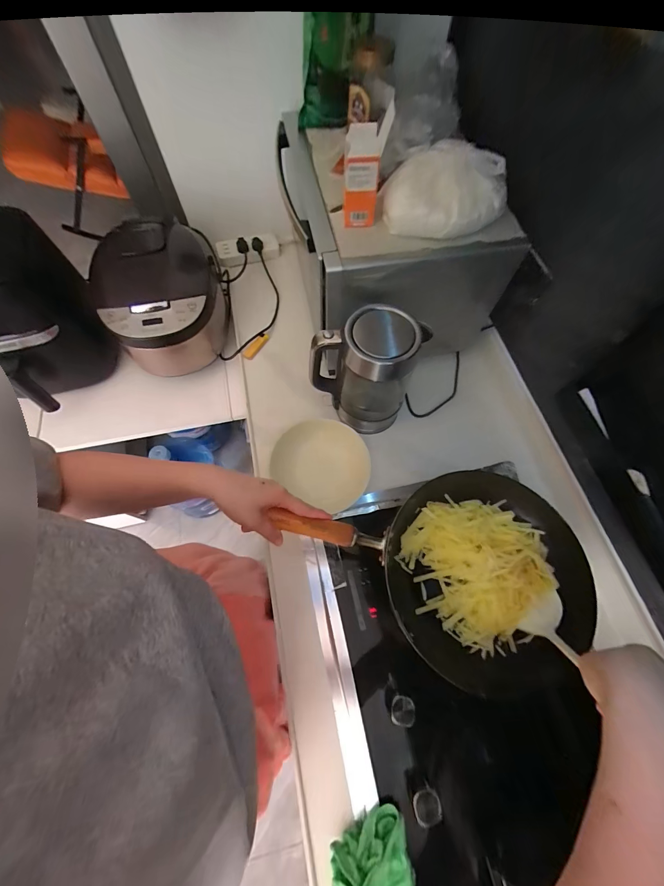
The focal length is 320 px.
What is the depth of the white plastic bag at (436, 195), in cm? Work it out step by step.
Edges: (381, 192), (506, 192)
True size ~ 19.3 cm
Apparent size = 506 - 381 = 125 px
Depth = focal length * true size / apparent size = 320 * 19.3 / 125 = 49.4 cm
